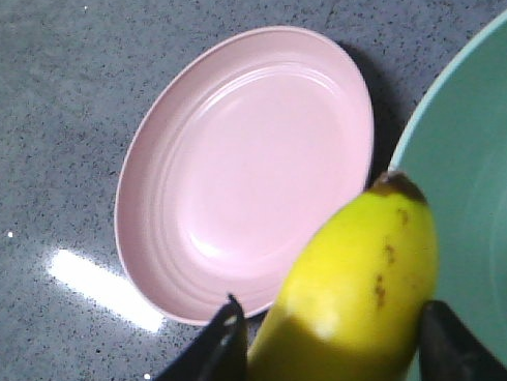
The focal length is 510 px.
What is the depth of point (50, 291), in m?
0.404
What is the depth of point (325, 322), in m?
0.103
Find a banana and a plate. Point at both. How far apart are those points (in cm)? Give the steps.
Banana: pixel (331, 351), depth ≈ 10.2 cm
Plate: pixel (251, 149), depth ≈ 34.8 cm
Gap across the image ≈ 8.4 cm
Depth gap = 34.8 − 10.2 = 24.6 cm
Straight-line distance = √(gap across the image² + depth gap²) = √(8.4² + 24.6²) = 26.0 cm
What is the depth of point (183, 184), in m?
0.368
